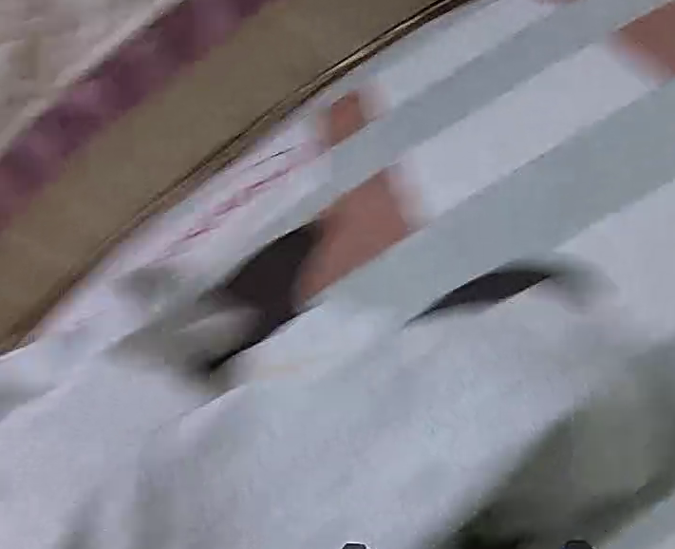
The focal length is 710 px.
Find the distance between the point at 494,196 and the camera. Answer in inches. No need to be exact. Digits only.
12
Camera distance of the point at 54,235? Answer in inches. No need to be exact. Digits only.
24
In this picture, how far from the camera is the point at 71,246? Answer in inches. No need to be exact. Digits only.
25
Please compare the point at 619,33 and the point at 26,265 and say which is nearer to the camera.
point at 619,33
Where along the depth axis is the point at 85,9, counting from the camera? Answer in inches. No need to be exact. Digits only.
20
